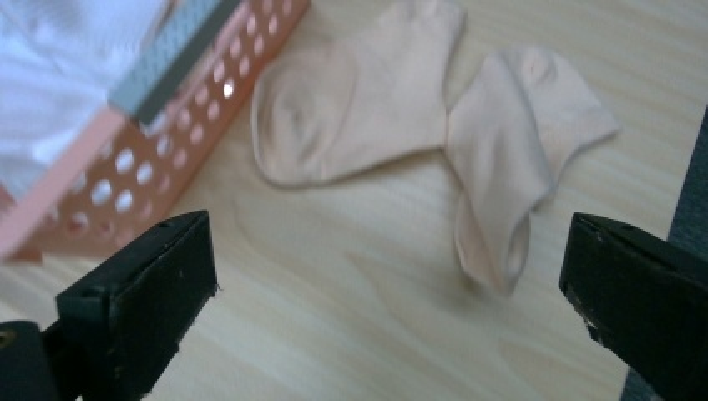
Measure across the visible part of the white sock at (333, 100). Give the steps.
Real size ~ 12.1 cm
Opposite edges: (252, 127), (446, 64)
Size in the image = sqrt((446 - 252)**2 + (127 - 64)**2) = 204 px
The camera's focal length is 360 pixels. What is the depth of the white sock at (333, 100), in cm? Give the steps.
Depth = focal length * real size / size in the image = 360 * 12.1 / 204 = 21.4 cm
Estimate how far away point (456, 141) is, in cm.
19.6
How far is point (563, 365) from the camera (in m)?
0.173
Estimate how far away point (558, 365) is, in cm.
17.3
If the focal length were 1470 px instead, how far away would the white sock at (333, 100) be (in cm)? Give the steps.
Depth = focal length * real size / size in the image = 1470 * 12.1 / 204 = 87.2 cm
